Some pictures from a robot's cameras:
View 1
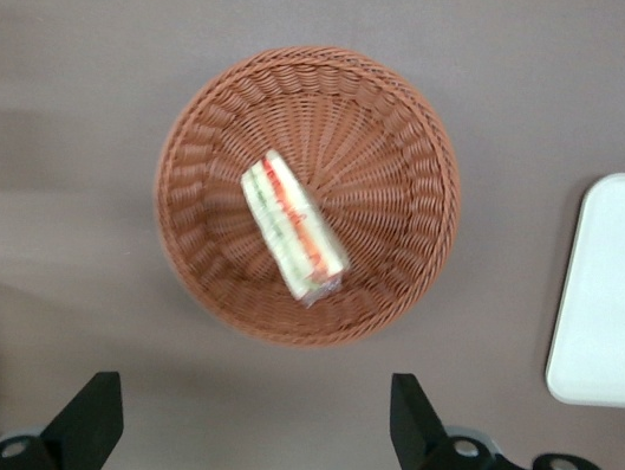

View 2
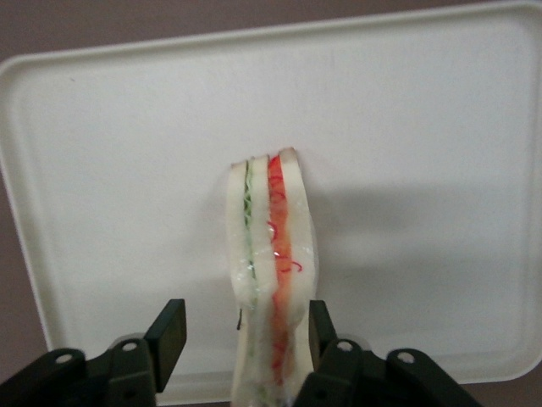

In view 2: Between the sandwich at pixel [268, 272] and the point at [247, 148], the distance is 0.091 meters.
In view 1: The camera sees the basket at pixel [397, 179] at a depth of 0.478 meters.
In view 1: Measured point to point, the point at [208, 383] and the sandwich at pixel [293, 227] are 0.259 meters apart.
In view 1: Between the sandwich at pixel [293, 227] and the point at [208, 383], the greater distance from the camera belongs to the point at [208, 383].
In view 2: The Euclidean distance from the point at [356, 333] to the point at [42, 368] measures 0.208 meters.
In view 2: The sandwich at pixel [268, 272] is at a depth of 0.179 meters.
